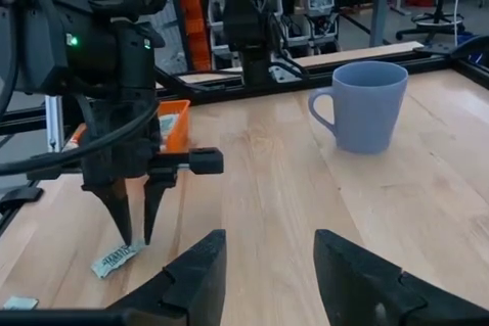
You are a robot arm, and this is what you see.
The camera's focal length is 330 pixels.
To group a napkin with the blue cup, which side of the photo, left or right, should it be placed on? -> right
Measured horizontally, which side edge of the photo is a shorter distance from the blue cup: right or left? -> right
